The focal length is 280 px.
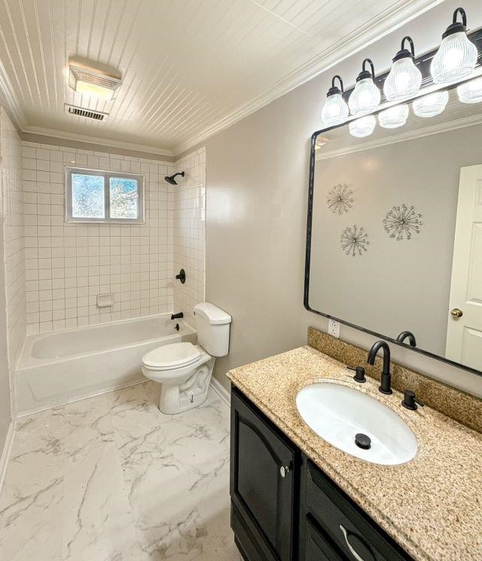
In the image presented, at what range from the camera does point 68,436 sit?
6.70 feet

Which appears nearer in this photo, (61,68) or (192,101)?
(61,68)

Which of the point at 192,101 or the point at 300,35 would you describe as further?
the point at 192,101

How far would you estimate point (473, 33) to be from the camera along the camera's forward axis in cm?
90

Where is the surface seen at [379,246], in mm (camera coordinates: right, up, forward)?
(603, 146, 1231)

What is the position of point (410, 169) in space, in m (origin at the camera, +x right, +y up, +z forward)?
(0.66, 0.43, 1.10)

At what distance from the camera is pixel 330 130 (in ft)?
4.59

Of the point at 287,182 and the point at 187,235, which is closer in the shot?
the point at 287,182

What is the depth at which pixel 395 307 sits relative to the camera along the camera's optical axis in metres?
1.19

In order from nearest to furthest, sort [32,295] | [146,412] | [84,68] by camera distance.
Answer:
[84,68], [146,412], [32,295]

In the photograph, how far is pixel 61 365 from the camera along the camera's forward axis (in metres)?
2.32

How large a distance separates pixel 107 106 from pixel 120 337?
2.30 m

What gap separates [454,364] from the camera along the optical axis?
1.00m

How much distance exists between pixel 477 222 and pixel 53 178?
331 cm

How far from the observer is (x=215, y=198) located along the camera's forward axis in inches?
96.7

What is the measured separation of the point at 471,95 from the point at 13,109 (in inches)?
113

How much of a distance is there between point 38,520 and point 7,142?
2.39 metres

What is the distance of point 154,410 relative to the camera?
235 cm

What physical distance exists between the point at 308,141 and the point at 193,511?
2104mm

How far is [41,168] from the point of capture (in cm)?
271

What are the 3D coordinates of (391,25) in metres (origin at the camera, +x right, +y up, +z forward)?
(0.60, 1.01, 1.12)

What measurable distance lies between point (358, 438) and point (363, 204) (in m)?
0.96

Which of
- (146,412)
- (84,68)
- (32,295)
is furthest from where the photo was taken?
(32,295)
